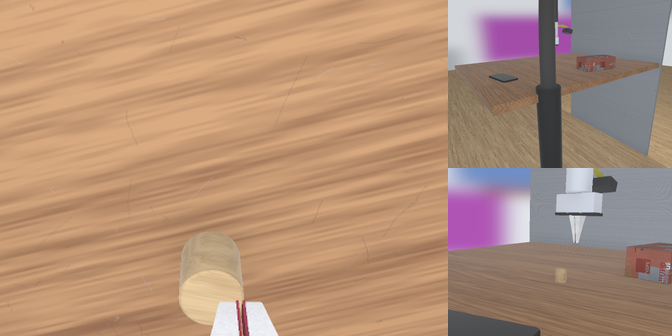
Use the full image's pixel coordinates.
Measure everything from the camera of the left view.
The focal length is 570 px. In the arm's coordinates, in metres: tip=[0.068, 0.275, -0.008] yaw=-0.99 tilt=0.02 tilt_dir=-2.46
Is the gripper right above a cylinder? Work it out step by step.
Cylinder: pixel (209, 275)
Spot straight below the gripper: (227, 172)
Error right in the picture ≈ -0.006 m
Error up in the picture ≈ -0.026 m
Picture right, in the arm's axes = (cos(yaw), sin(yaw)) = (cos(-0.99), sin(-0.99)) = (0.549, -0.836)
Picture up, in the arm's axes = (-sin(yaw), cos(yaw)) = (0.836, 0.549)
Move = error right · picture right + error up · picture up = -0.006 · (0.549, -0.836) + (-0.026) · (0.836, 0.549) = (-0.025, -0.009) m
Goal = tip + move = (0.068, 0.275) + (-0.025, -0.009) = (0.043, 0.266) m
Length of the move = √((-0.025)² + (-0.009)²) = 0.027 m
Lined up (within 0.02 m)? 0.027 ≥ 0.02, so no
